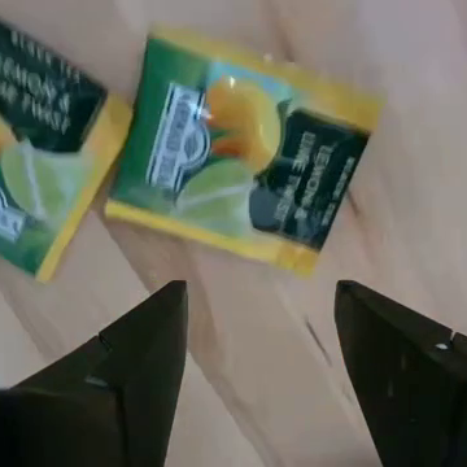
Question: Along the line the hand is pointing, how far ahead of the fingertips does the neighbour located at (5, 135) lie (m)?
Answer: 0.045 m.

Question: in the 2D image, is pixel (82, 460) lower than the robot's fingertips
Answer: Yes.

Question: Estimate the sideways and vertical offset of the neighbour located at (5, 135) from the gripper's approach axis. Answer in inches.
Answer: Shift 3.3 in to the left and 1.4 in up.

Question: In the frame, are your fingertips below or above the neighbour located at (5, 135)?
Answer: In the frame, the fingertips are below the neighbour located at (5, 135).

